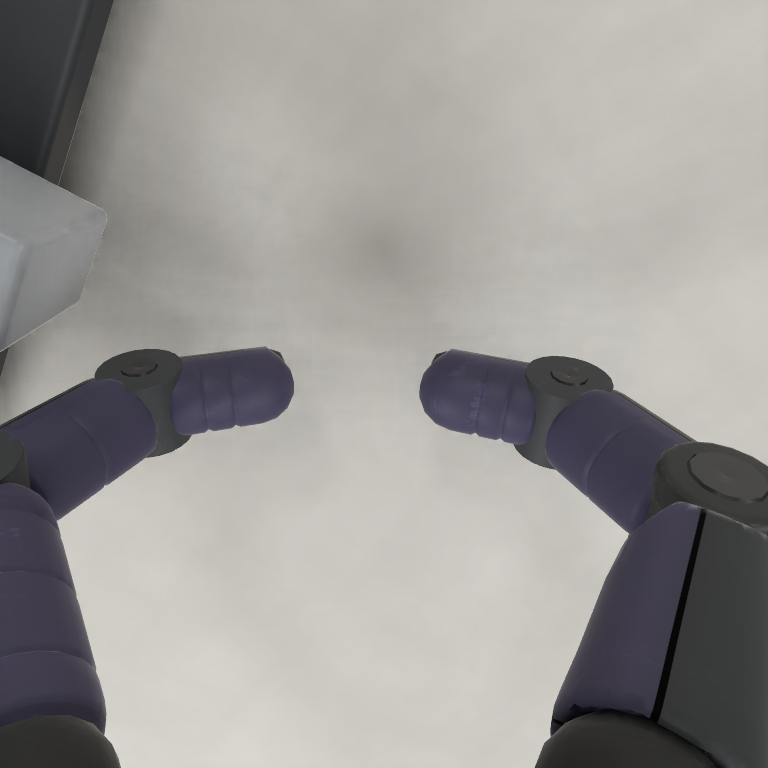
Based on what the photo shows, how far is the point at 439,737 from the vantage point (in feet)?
0.723

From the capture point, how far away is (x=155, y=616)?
188mm

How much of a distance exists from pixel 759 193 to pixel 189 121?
0.133 metres

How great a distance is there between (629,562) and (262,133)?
11.2cm

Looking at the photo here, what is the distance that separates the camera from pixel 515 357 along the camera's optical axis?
14.9 centimetres

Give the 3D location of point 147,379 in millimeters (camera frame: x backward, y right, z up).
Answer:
(-105, -45, 1)

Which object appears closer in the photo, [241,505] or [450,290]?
[450,290]

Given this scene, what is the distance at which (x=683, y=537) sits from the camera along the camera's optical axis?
0.074 meters

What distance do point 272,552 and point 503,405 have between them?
102 millimetres

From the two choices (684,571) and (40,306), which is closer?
(684,571)

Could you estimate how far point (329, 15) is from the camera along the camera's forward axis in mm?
115

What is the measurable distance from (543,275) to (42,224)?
0.107 metres

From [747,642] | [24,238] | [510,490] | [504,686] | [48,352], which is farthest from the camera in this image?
[504,686]

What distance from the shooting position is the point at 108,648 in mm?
195

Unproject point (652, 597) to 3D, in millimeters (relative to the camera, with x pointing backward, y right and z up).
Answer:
(-67, 32, -26)

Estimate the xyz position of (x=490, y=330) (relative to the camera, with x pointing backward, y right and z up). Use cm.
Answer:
(-14.6, 2.8, 1.4)

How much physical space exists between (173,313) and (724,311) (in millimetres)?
142

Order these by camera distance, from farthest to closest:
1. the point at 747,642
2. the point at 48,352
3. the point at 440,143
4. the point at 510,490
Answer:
the point at 510,490
the point at 48,352
the point at 440,143
the point at 747,642

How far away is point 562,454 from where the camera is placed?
0.103m

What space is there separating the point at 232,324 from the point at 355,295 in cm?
3.3

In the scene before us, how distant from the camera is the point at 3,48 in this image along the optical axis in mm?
107

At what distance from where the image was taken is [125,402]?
0.100 metres
